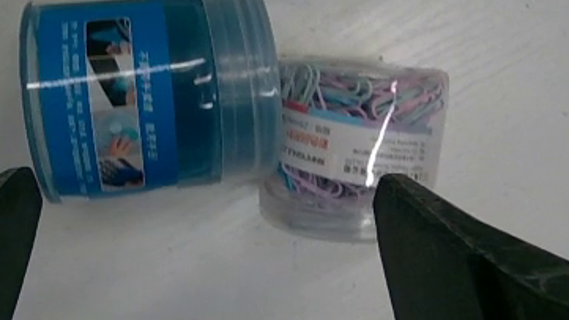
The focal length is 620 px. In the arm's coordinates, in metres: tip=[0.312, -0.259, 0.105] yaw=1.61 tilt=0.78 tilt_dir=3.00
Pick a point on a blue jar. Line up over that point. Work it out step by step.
Blue jar: pixel (148, 93)
Going straight down, the gripper lands at: (191, 163)
Gap right in the picture: about -0.012 m
Gap up in the picture: about 0.020 m
Picture right, in the arm's axes = (cos(yaw), sin(yaw)) = (cos(1.61), sin(1.61)) = (-0.039, 0.999)
Picture up, in the arm's axes = (-sin(yaw), cos(yaw)) = (-0.999, -0.039)
Move = gap right * picture right + gap up * picture up = -0.012 * (-0.039, 0.999) + 0.020 * (-0.999, -0.039) = (-0.020, -0.013) m
New position = tip + move = (0.312, -0.259) + (-0.020, -0.013) = (0.292, -0.272) m
Length of the move = sqrt((-0.020)^2 + (-0.013)^2) = 0.024 m
Lined up before the move (within 0.02 m)? 0.024 >= 0.02, so no
